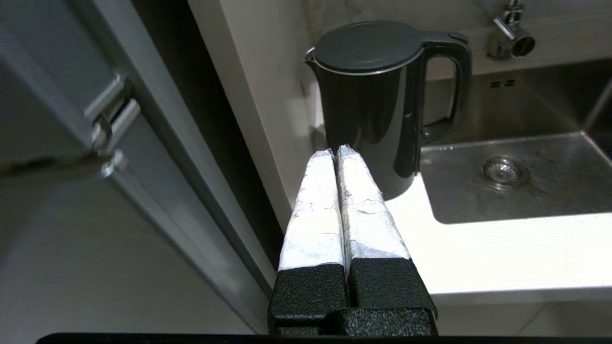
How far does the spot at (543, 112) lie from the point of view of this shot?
720 millimetres.

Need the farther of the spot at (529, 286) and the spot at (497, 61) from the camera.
The spot at (497, 61).

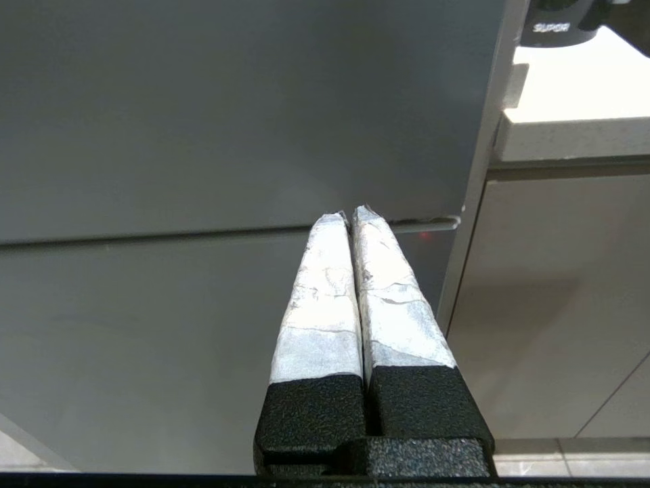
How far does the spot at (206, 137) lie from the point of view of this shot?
280 millimetres.

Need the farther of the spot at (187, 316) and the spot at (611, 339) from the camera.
The spot at (611, 339).

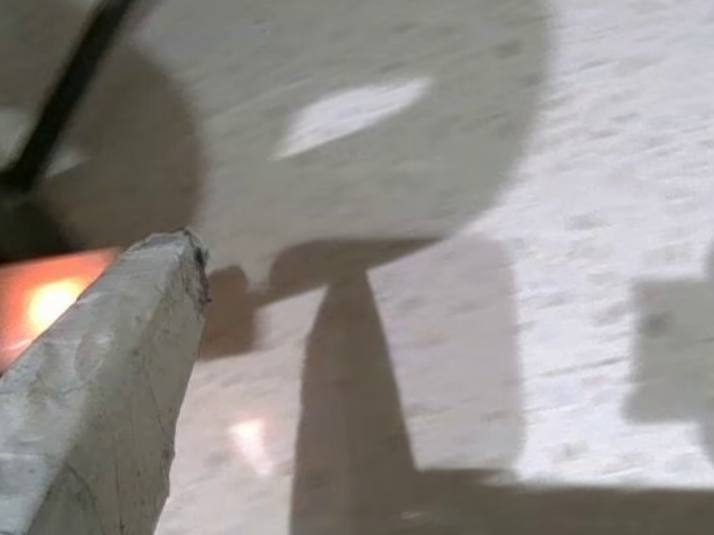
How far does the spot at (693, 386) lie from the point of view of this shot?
152 millimetres.

